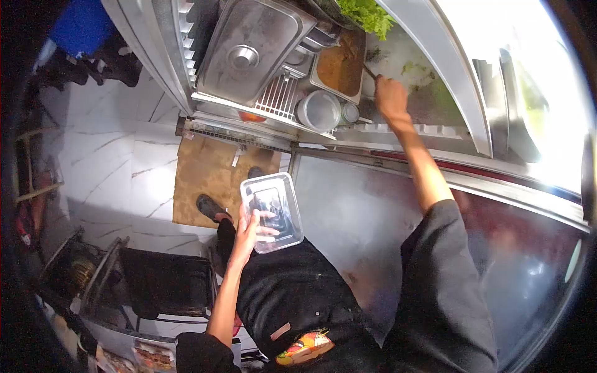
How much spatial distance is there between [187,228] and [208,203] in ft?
0.778

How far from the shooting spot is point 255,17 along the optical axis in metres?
0.236

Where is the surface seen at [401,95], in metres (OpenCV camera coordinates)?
(0.206, -0.183, 0.338)

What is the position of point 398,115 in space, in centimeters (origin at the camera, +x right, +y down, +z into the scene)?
(19.0, -13.3, 33.5)

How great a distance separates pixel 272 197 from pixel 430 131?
0.406 meters

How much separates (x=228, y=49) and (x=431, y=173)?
458 millimetres

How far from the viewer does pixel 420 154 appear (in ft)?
0.982

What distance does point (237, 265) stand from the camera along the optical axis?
349 mm

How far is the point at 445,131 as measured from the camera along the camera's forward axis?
318 mm

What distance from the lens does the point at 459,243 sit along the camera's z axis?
204 mm

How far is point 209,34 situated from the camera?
0.840 feet

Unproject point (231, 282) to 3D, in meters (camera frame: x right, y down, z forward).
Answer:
(-0.151, 0.210, 0.338)

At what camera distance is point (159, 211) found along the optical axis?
0.942 m

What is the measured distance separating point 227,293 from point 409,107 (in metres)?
0.607

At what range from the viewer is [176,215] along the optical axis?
3.246ft

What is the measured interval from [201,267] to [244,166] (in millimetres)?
704

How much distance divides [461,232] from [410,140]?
0.190 metres

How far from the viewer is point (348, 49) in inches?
19.45
